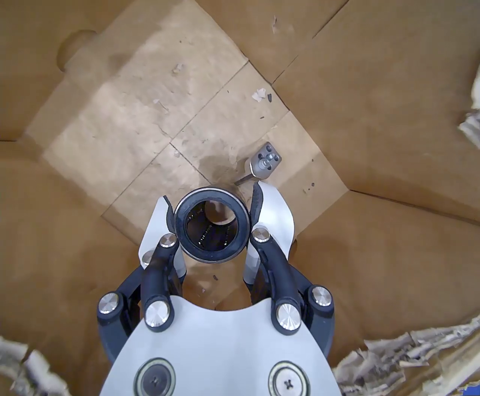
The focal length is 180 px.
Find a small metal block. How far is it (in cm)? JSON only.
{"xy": [264, 160], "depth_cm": 17.1}
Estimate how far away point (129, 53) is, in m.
0.162
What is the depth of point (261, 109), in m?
0.185
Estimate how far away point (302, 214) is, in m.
0.213
